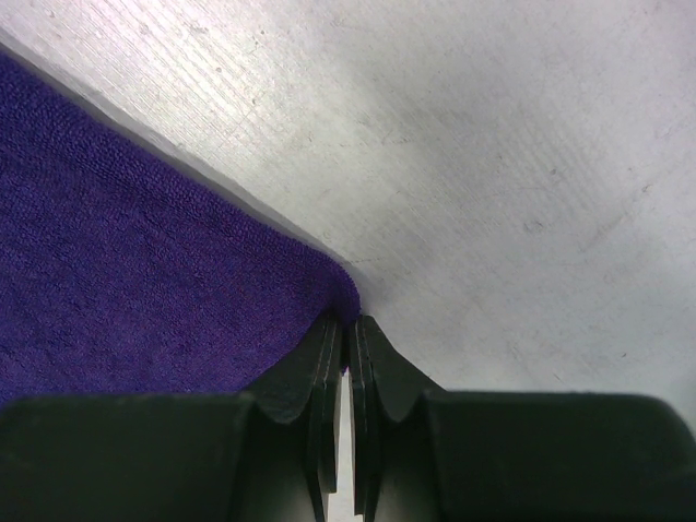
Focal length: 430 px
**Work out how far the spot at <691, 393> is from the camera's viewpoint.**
16 centimeters

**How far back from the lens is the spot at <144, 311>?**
15 centimeters

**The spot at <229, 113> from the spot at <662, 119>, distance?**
11 centimeters

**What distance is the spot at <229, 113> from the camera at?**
11 centimeters

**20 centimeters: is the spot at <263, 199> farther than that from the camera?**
No

